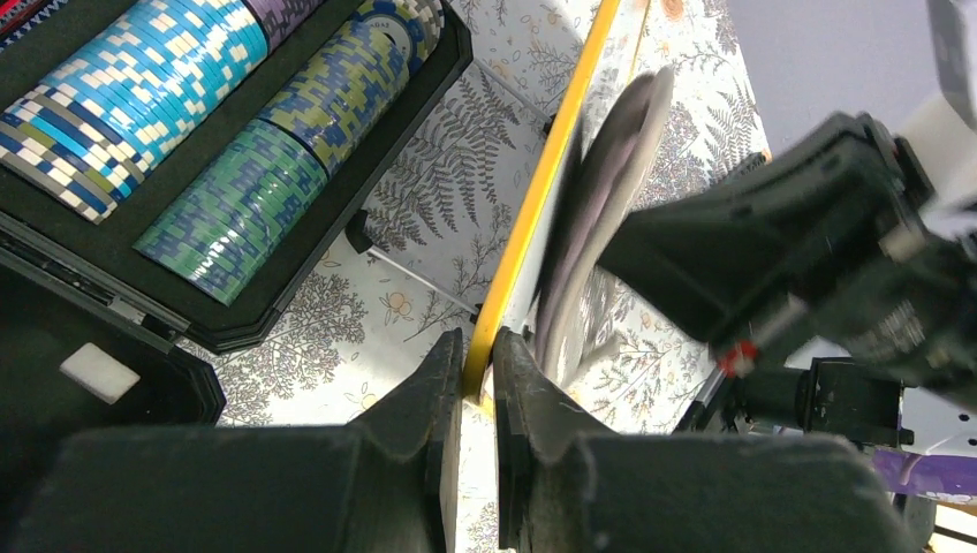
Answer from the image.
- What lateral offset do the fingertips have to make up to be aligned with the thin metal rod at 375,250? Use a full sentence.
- I need to move sideways to line up with the thin metal rod at 375,250, and the move is 6.6 cm left.
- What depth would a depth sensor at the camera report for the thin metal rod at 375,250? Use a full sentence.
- The thin metal rod at 375,250 lies at roughly 29.1 cm from the camera.
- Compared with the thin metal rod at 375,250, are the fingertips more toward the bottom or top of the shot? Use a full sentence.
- The fingertips are closer to the bottom edge than the thin metal rod at 375,250.
